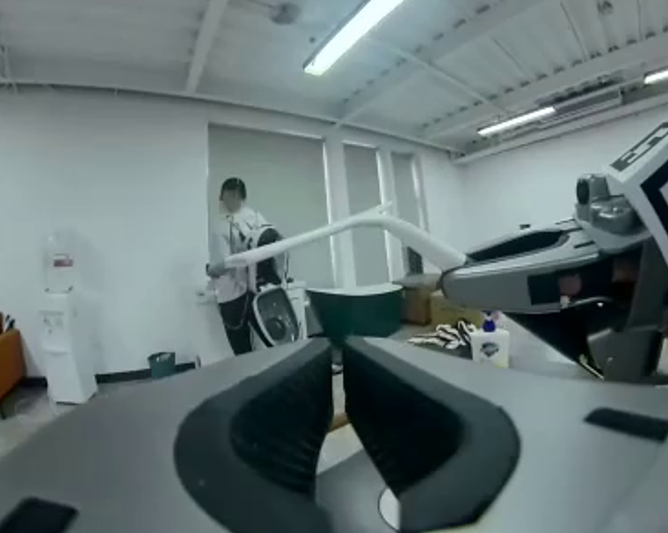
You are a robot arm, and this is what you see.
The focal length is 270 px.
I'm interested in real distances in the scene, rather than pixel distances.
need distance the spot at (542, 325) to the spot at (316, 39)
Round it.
249 cm

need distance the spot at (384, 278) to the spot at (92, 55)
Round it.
421 cm

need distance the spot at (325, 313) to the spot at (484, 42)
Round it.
310 cm

